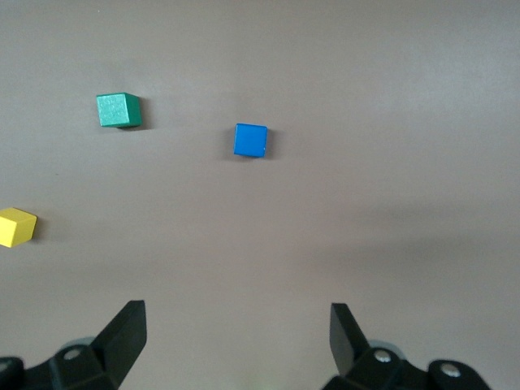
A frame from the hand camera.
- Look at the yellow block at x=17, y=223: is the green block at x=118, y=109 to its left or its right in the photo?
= right
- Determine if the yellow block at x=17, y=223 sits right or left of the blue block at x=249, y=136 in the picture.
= left
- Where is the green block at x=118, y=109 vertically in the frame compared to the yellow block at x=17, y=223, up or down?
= up
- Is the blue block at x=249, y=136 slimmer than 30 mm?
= Nope.
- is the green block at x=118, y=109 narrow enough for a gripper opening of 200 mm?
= Yep.
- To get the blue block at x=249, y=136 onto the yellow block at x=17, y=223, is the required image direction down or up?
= down
